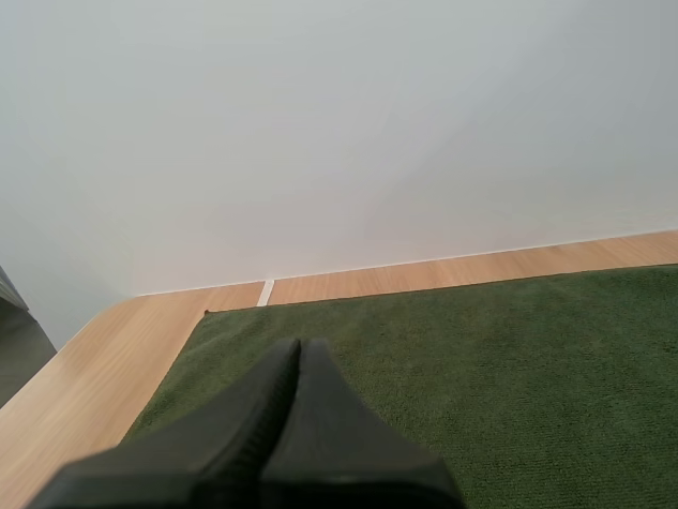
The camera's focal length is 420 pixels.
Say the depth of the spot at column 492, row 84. approximately 401mm
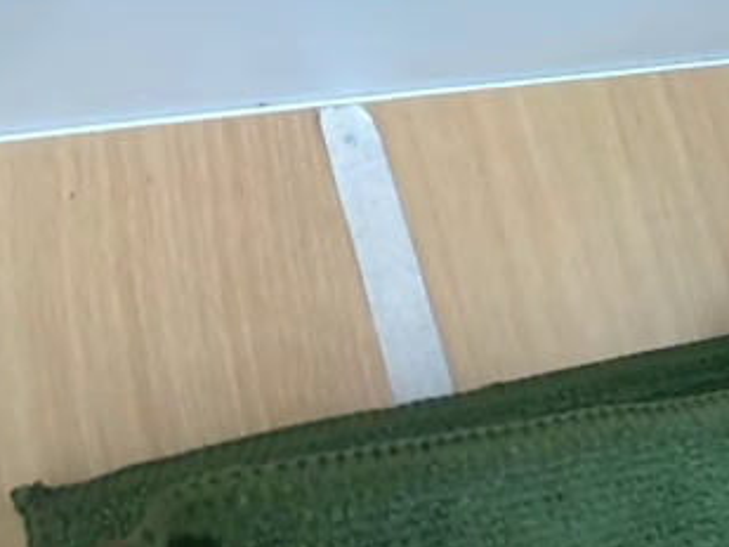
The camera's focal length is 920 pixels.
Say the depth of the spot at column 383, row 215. approximately 180mm
